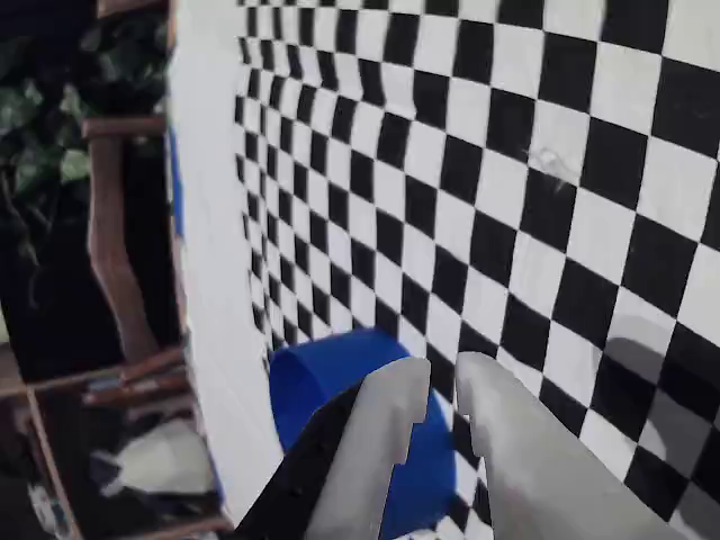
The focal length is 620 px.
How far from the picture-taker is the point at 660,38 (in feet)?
0.41

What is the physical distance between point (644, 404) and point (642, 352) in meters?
0.01

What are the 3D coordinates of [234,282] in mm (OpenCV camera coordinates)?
(-127, 13, 449)

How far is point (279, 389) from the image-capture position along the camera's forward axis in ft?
0.97

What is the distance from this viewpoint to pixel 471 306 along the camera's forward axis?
0.678ft

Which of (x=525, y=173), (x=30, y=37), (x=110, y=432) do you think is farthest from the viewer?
(x=110, y=432)

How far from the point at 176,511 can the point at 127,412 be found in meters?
0.27

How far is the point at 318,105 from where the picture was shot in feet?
0.91

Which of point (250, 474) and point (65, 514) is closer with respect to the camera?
point (250, 474)

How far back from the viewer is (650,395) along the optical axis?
0.15 metres

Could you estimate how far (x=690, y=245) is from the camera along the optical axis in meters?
0.13

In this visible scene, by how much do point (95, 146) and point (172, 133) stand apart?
0.28 m

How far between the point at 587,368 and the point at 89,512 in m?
1.40

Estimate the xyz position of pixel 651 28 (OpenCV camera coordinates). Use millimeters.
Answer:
(58, -56, 125)

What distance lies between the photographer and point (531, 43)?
15.9 centimetres

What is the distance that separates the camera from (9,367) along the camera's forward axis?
44.19 inches

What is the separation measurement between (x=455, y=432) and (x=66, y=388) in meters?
1.23

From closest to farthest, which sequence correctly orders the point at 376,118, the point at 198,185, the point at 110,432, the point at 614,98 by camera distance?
the point at 614,98 < the point at 376,118 < the point at 198,185 < the point at 110,432

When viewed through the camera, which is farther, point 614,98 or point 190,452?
point 190,452

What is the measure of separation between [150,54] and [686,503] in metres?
0.98

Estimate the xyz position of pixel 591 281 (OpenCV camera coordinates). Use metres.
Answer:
(0.050, 0.004, 0.159)

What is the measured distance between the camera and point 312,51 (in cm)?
27.1

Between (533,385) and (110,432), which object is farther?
(110,432)
